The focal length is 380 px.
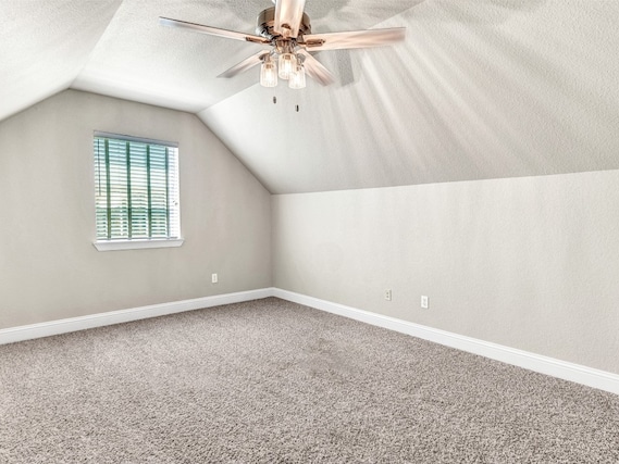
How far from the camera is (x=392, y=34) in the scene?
179 cm

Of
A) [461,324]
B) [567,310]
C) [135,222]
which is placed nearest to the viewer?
[567,310]

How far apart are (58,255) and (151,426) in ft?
7.79

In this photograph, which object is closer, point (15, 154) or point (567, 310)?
point (567, 310)

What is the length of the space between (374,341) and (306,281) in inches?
61.6

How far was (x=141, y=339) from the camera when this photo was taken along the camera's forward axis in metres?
3.45

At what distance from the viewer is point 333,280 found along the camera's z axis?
14.6ft

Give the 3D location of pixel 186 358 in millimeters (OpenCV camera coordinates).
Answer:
(-1004, 1028, 3027)

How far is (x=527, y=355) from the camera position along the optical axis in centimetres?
290

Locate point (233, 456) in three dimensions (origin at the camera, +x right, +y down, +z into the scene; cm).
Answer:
(-37, 108, 180)

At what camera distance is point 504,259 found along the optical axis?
3045 mm

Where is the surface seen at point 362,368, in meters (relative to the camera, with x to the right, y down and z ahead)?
(0.40, 1.03, 2.83)

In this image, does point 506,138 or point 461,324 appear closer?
point 506,138

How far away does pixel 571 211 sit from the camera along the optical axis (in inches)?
106

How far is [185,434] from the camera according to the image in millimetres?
1973

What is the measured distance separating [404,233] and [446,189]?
59 cm

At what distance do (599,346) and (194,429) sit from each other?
264 centimetres

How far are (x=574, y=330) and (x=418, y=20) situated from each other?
232 centimetres

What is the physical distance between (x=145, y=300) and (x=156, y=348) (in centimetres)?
111

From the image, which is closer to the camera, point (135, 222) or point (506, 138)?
point (506, 138)

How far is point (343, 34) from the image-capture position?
1804 millimetres

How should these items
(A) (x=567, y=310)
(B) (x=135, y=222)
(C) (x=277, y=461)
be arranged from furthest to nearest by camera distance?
1. (B) (x=135, y=222)
2. (A) (x=567, y=310)
3. (C) (x=277, y=461)

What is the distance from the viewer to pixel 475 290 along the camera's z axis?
10.6ft
